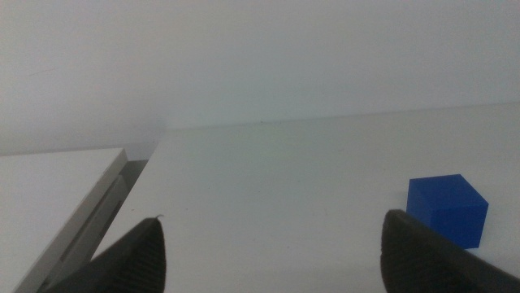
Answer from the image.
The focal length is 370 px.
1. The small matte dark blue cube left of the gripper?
No
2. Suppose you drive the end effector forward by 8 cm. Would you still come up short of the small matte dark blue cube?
Yes
